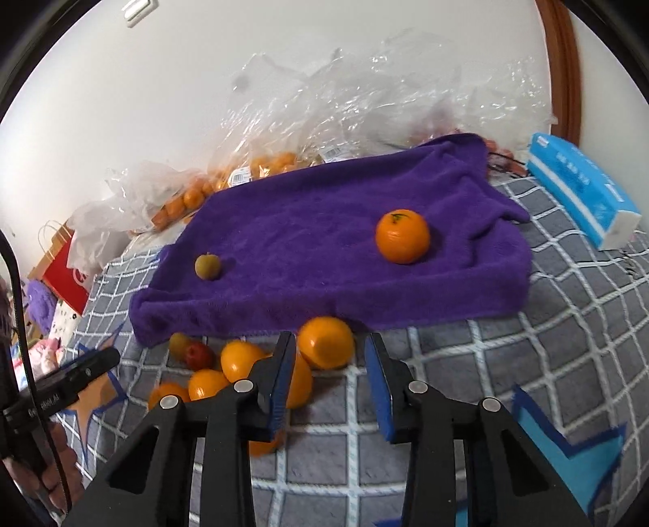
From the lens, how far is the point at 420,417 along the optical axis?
0.205ft

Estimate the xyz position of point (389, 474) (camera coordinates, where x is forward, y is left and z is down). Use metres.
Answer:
(0.098, -0.032, 0.105)

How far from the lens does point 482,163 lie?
244mm

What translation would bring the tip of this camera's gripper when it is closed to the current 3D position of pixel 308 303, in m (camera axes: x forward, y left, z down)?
(0.025, 0.014, -0.020)

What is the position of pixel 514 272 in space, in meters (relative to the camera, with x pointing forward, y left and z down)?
(0.126, -0.117, -0.002)

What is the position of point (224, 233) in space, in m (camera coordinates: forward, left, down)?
(0.290, 0.132, -0.053)

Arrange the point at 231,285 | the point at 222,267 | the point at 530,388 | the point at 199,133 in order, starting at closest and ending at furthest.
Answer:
1. the point at 530,388
2. the point at 231,285
3. the point at 222,267
4. the point at 199,133

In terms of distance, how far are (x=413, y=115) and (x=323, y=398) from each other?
0.316m

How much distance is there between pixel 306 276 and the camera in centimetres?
21.0

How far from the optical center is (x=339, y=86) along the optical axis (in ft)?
0.899

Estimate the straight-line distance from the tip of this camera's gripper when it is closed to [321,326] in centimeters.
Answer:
1.8

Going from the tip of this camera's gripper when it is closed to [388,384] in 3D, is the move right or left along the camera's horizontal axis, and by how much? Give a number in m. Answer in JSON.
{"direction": "right", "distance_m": 0.019}

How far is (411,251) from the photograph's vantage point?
17.6cm

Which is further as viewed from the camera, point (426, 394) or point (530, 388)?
point (530, 388)

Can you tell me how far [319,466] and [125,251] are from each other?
539 mm

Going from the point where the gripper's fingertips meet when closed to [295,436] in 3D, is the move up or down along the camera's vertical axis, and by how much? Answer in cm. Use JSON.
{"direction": "down", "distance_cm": 5.9}

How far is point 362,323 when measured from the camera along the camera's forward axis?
15.7 centimetres

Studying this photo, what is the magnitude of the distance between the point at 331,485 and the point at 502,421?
0.321ft

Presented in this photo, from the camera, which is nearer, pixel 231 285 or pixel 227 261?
pixel 231 285

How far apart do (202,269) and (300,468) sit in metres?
0.197

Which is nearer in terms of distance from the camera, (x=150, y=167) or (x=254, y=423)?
(x=254, y=423)

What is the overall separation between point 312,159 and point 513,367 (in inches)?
12.91

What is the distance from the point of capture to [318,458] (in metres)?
0.114

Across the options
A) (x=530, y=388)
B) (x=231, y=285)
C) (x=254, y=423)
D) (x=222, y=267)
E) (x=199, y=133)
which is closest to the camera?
(x=254, y=423)

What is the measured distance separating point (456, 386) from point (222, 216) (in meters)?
0.314

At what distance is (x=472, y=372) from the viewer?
0.124 m

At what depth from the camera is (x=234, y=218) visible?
302 mm
